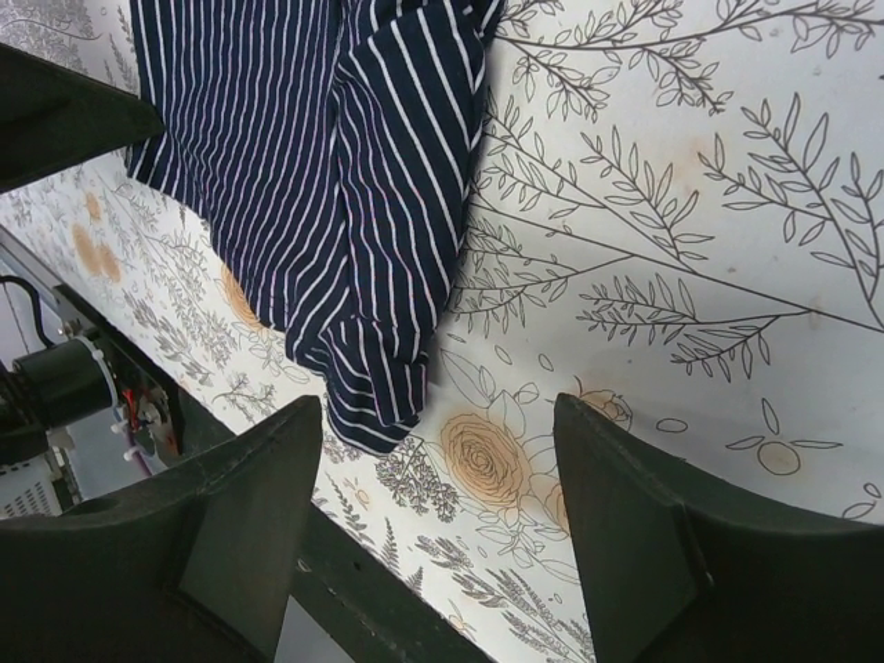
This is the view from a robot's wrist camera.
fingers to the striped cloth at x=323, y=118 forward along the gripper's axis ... 84 mm
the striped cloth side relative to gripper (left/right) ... Left
